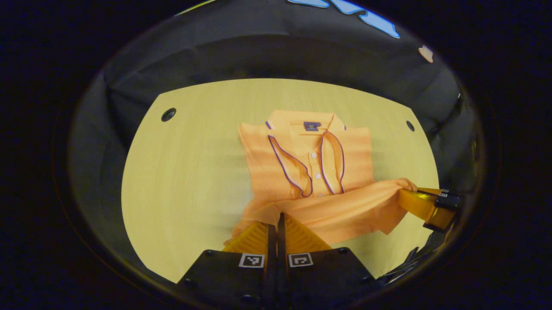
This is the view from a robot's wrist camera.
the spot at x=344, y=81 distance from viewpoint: 36.7 centimeters
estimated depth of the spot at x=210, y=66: 33.2 centimeters
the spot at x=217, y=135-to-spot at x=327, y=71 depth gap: 9.0 centimeters
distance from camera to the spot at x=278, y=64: 34.9 centimeters
